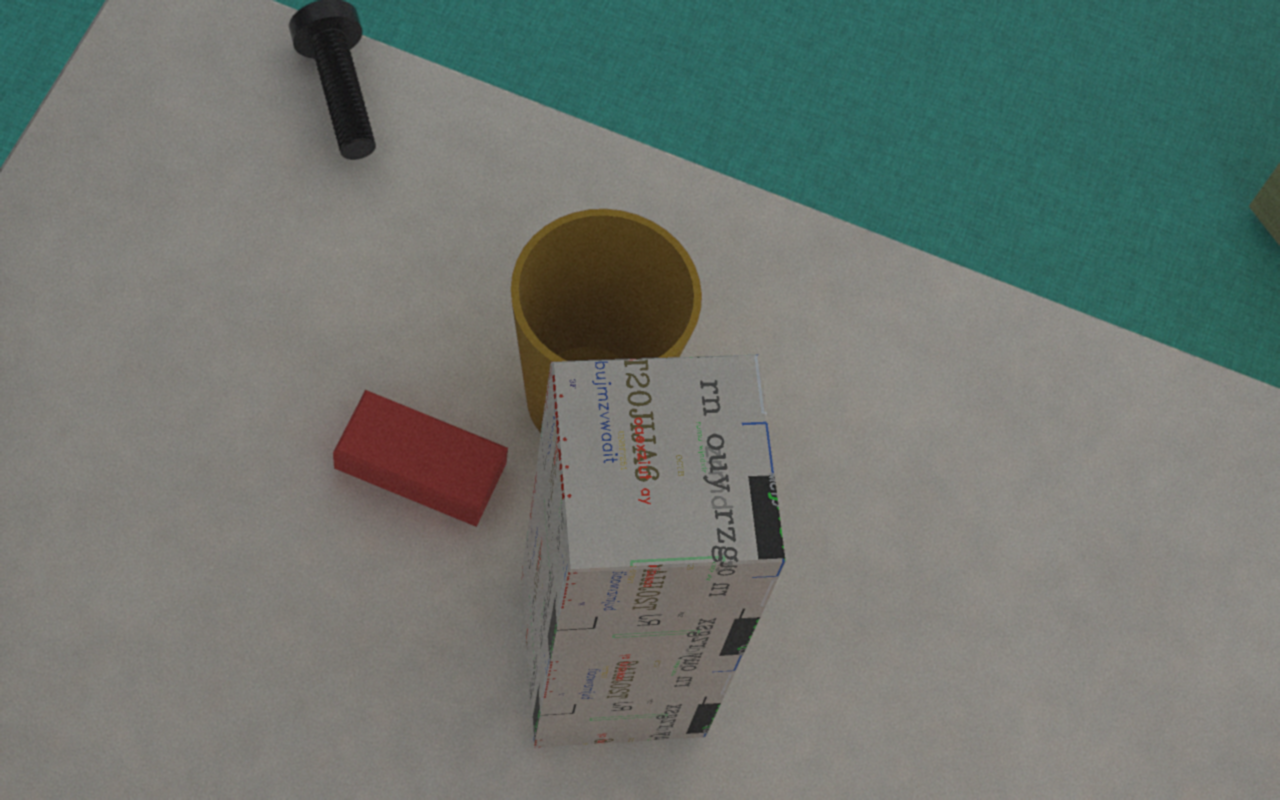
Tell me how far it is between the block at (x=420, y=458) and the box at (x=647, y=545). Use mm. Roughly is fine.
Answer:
211
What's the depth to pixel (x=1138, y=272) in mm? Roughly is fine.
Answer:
1653
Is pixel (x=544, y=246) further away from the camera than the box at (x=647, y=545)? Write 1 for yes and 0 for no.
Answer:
1
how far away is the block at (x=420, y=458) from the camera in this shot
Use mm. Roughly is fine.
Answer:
820
